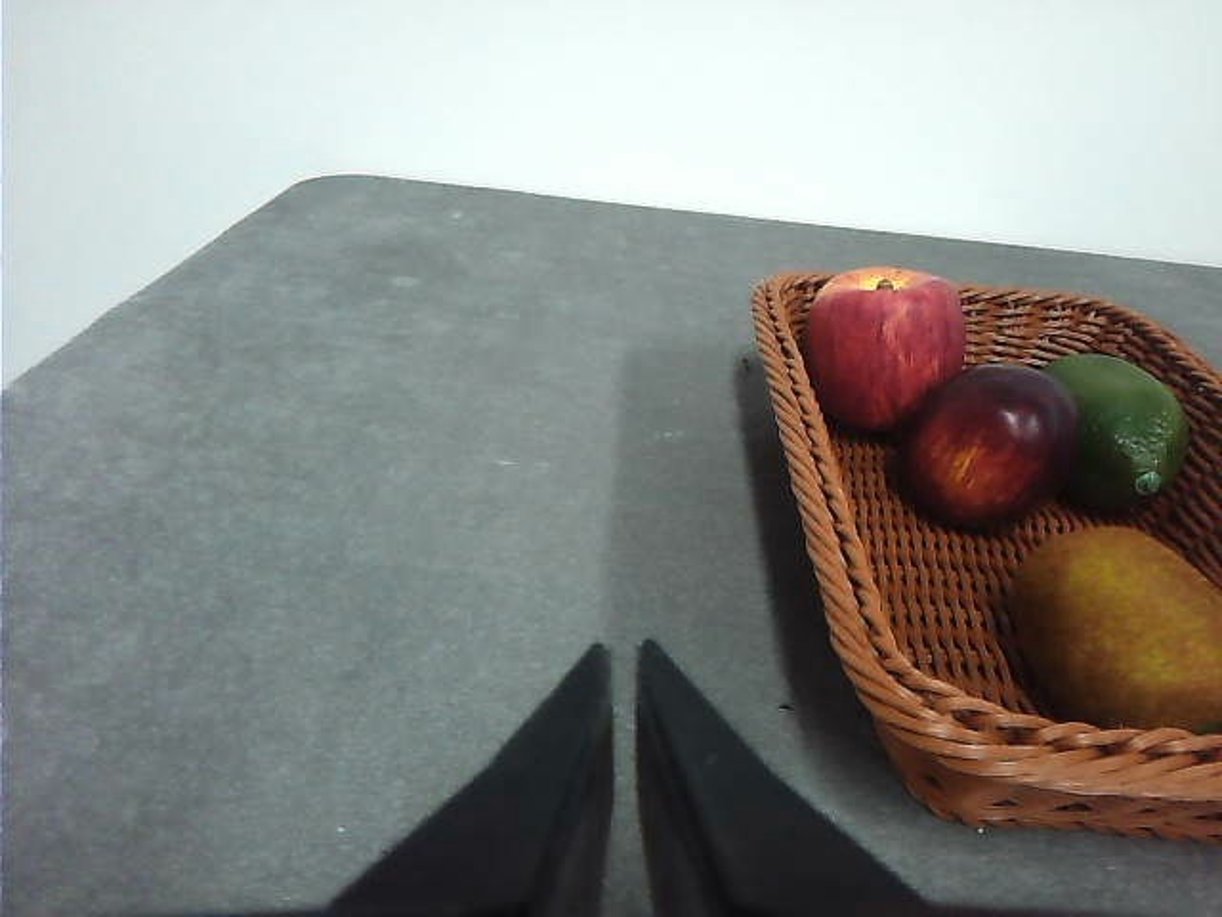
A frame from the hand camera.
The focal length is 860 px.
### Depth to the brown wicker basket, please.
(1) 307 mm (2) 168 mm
1

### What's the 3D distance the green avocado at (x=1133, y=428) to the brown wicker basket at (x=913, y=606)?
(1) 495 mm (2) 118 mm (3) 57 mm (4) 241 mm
2

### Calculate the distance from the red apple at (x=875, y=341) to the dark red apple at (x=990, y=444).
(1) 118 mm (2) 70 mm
2

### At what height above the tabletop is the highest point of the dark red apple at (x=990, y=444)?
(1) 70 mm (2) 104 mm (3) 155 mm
1

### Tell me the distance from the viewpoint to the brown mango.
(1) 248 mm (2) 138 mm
1

